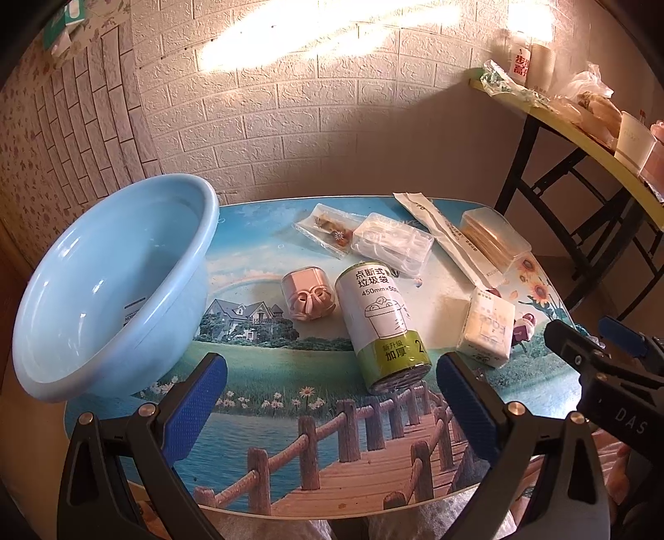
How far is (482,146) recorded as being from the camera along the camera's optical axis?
1.955 feet

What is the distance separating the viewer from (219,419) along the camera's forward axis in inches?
6.21

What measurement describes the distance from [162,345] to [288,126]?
24.55 inches

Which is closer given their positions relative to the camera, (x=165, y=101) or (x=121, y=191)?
(x=121, y=191)

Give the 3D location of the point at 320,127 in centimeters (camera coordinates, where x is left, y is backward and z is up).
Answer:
(3.0, -58.1, 40.2)

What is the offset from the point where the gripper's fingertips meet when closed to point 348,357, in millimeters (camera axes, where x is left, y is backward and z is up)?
(-14, -65, -25)

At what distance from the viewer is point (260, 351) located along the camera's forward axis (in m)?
0.198

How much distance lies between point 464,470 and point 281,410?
145 millimetres

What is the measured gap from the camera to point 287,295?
0.209m

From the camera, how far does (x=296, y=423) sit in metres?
0.160

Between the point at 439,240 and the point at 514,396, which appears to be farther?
the point at 439,240

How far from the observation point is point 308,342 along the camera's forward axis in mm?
205

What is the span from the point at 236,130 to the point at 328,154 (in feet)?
0.866

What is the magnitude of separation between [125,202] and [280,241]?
206 millimetres

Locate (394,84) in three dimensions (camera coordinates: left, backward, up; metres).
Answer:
(-0.156, -0.484, 0.491)

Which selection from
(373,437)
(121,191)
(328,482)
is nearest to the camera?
(328,482)

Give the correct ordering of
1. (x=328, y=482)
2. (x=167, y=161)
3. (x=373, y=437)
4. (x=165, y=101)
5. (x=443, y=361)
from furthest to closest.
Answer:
(x=167, y=161)
(x=165, y=101)
(x=373, y=437)
(x=328, y=482)
(x=443, y=361)

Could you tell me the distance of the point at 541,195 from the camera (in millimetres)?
471

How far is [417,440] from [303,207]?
11.66 inches

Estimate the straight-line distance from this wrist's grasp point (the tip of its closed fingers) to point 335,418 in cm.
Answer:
7.1

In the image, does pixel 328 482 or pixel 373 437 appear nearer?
pixel 328 482

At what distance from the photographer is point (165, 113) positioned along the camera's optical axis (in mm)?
479

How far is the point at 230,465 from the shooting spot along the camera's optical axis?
0.136m

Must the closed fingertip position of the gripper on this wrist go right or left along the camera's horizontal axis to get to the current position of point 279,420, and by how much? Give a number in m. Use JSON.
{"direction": "left", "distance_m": 0.037}

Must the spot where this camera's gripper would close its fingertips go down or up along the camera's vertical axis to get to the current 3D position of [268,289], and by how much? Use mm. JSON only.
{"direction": "up", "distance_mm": 27}

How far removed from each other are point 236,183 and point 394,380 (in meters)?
0.731

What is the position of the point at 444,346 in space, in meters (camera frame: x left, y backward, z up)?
(-0.097, -0.200, -0.056)
